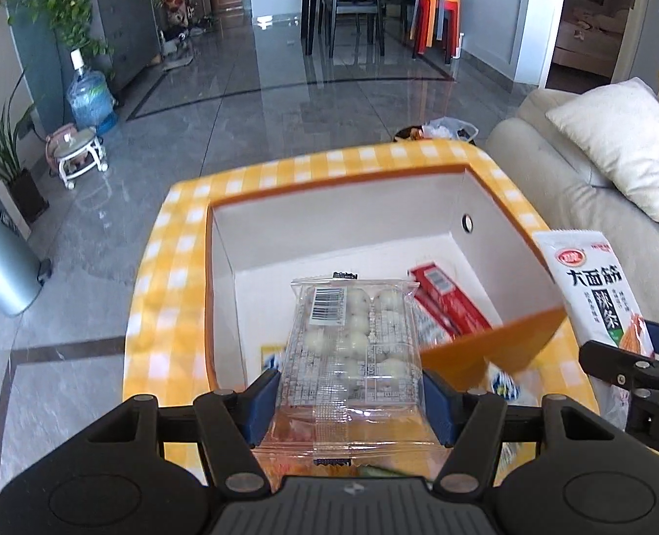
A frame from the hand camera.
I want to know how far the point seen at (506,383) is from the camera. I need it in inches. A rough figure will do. About 10 in
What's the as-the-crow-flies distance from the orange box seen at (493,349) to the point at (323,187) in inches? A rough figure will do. About 9 in
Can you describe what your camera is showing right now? My black gripper is holding a clear plastic package of round, pale items over an open box in a living room with a shiny grey tiled floor.
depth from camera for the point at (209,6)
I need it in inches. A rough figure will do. About 158 in
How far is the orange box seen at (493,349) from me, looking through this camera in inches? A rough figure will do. About 10 in
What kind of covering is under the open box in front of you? The box sits on a yellow and white checked cloth.
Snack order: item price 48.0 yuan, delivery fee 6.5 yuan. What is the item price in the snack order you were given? The item price is 48.0 yuan.
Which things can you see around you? I can see an open box, several packaged items, a sofa with a pillow, a large blue water bottle, potted plants and some stools.
